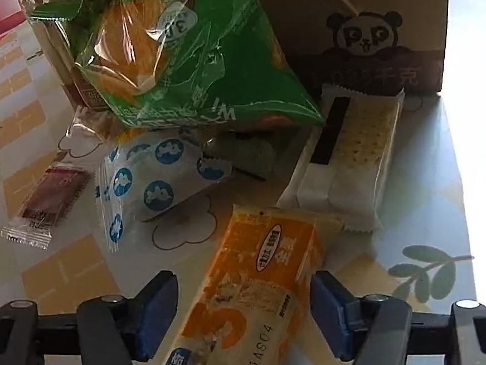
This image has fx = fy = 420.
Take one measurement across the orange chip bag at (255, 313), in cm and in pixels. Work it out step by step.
True size: about 4.3 cm
Endpoints: (200, 288), (296, 333)
Apparent size = sqrt((296 - 200)^2 + (333 - 288)^2) = 106 px
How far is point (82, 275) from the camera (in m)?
0.220
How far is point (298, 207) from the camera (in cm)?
20.4
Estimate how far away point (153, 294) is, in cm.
10.8
